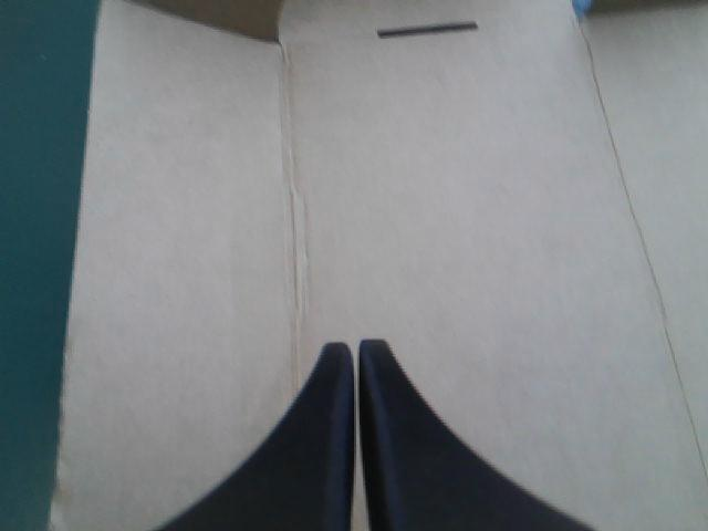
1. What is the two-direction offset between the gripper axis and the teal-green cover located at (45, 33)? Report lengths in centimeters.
Shift 17.8 centimeters left and 6.9 centimeters up.
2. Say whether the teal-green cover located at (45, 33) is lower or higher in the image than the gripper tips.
The teal-green cover located at (45, 33) is higher in the image.
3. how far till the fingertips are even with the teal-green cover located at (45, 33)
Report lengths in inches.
9.7 inches from the fingertips.
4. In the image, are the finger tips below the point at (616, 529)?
No.
